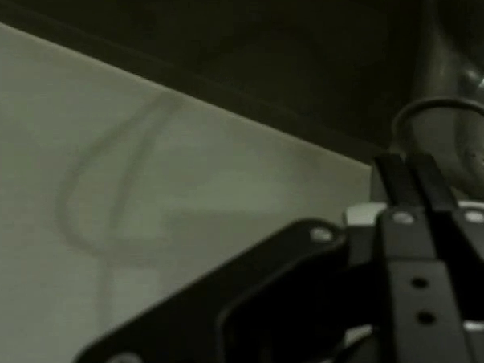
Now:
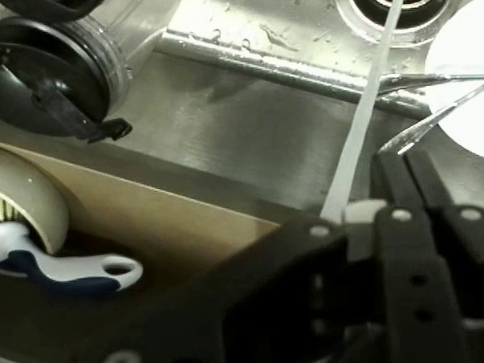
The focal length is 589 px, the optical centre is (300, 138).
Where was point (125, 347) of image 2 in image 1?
on the gripper
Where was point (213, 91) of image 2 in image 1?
out of view
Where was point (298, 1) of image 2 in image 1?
out of view
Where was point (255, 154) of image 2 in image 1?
out of view
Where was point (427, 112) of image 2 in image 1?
out of view
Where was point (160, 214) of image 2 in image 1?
out of view
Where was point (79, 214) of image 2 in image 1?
out of view
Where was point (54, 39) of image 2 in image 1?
out of view
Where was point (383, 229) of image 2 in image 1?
on the gripper
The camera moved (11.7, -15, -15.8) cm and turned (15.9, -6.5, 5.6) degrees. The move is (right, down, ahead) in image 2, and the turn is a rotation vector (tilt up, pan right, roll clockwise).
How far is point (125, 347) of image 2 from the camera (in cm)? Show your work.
Match in image 1: it moves with the camera, so can't triangulate
Depth ~ 9.0 cm
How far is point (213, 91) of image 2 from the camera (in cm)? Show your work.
Match in image 1: out of view, so can't triangulate
Depth ~ 59.0 cm
